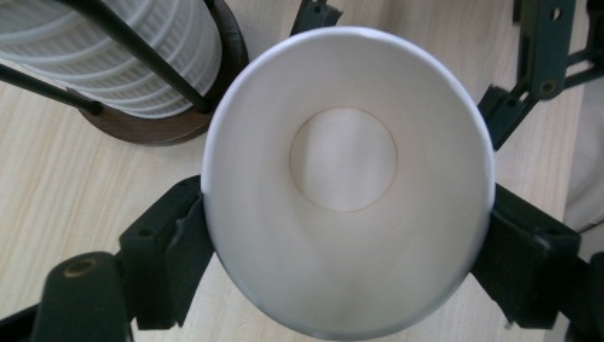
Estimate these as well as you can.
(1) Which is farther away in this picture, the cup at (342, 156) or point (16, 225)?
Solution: Point (16, 225), it's more distant.
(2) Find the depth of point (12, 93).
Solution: Looks like 0.189 metres.
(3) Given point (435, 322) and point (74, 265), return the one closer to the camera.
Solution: The closer one is point (74, 265).
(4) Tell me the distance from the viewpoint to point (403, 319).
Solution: Maybe 0.079 metres.
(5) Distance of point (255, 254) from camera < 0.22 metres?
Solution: Yes
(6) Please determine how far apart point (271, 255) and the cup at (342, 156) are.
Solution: About 0.067 metres, straight-line.
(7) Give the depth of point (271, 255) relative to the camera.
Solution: Roughly 0.095 metres.
